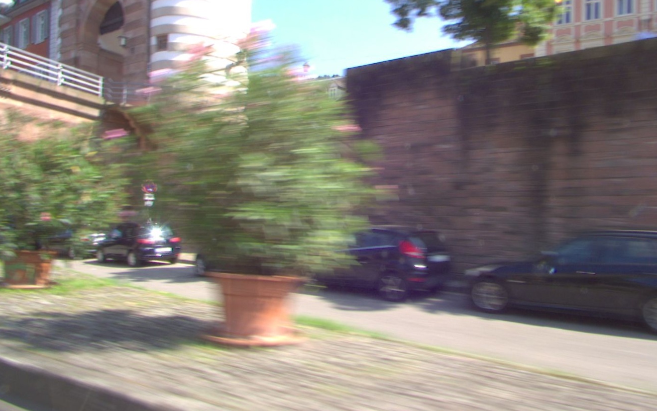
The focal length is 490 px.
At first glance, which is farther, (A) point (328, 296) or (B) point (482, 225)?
(B) point (482, 225)

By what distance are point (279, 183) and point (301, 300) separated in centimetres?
659

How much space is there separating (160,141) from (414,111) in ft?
31.5

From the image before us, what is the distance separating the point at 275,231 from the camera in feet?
13.0

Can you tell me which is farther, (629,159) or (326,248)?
(629,159)

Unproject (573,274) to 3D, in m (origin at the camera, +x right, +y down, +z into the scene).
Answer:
(3.80, 1.03, 7.36)

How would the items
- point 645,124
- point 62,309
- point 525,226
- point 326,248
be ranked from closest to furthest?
point 326,248 < point 62,309 < point 645,124 < point 525,226

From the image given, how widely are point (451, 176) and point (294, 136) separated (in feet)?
27.9

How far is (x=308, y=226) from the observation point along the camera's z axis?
4.65 metres

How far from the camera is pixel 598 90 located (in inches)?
392

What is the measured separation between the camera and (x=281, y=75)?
3.75 m

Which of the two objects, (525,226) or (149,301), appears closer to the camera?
(149,301)

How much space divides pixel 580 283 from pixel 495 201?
4319 mm

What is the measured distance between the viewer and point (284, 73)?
3.66 metres

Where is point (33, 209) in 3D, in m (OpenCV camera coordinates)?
(-4.83, 0.05, 8.56)

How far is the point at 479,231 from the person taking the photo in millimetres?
11553

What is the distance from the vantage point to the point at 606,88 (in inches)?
392

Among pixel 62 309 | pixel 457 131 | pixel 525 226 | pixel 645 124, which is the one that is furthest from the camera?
pixel 457 131

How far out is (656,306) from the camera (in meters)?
6.44

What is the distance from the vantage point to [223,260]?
4.52m

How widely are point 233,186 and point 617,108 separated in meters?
8.89

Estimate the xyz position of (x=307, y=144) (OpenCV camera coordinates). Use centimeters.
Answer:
(-17, -50, 427)

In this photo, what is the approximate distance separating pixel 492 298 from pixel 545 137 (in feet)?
14.0
